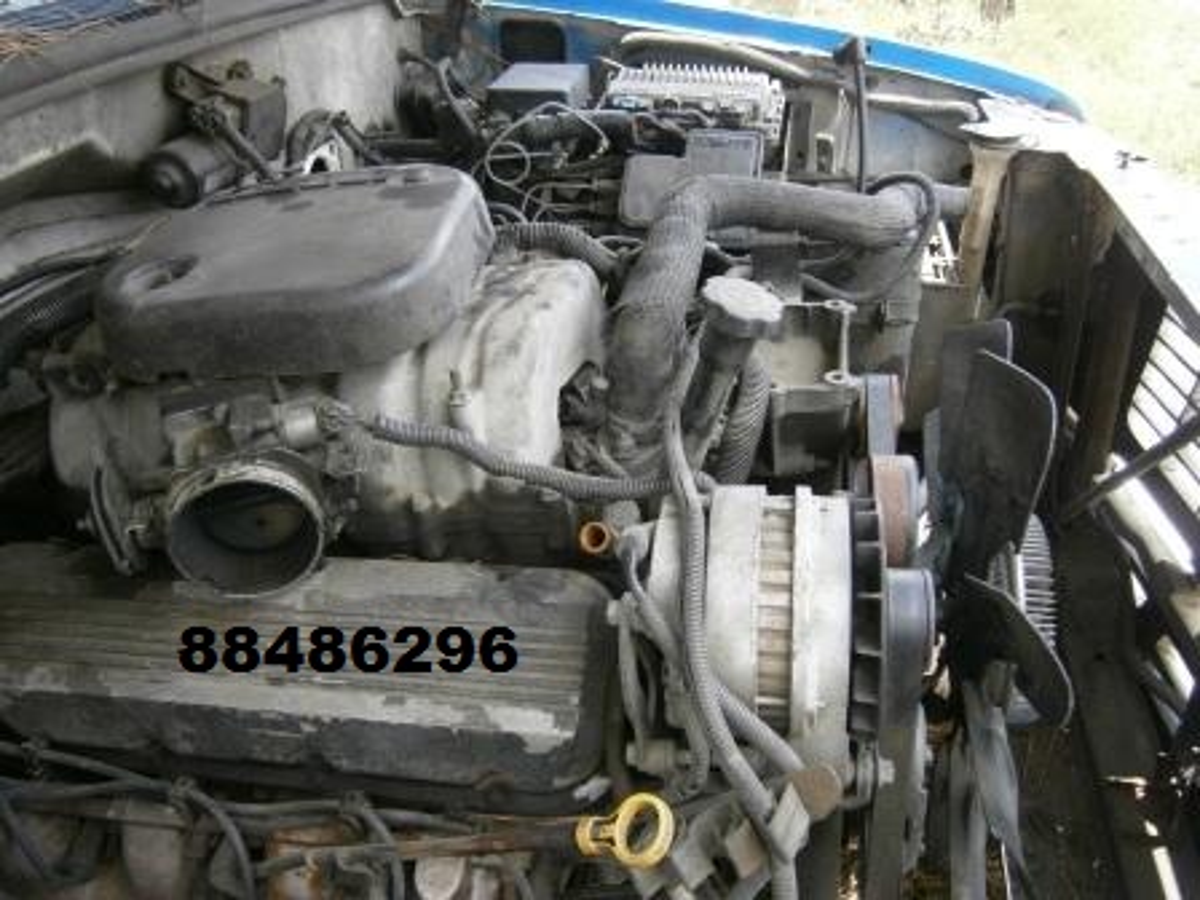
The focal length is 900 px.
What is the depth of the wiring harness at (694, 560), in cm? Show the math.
Edges: (687, 344), (768, 843)
Real span ≈ 31.0 cm
Apparent span = √((768 - 687)² + (843 - 344)²) = 506 px
Depth = focal length × real span / apparent span = 900 × 31.0 / 506 = 55.1 cm
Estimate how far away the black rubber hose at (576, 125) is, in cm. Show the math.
Edges: (519, 128), (634, 126)
Real span ≈ 13.6 cm
Apparent span = √((634 - 519)² + (128 - 126)²) = 115 px
Depth = focal length × real span / apparent span = 900 × 13.6 / 115 = 106.4 cm
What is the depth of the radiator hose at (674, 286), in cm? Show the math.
Edges: (609, 452), (920, 188)
Real span ≈ 33.0 cm
Apparent span = √((920 - 609)² + (452 - 188)²) = 408 px
Depth = focal length × real span / apparent span = 900 × 33.0 / 408 = 72.8 cm
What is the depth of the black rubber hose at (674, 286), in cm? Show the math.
Edges: (613, 428), (918, 188)
Real span ≈ 31.4 cm
Apparent span = √((918 - 613)² + (428 - 188)²) = 388 px
Depth = focal length × real span / apparent span = 900 × 31.4 / 388 = 72.8 cm
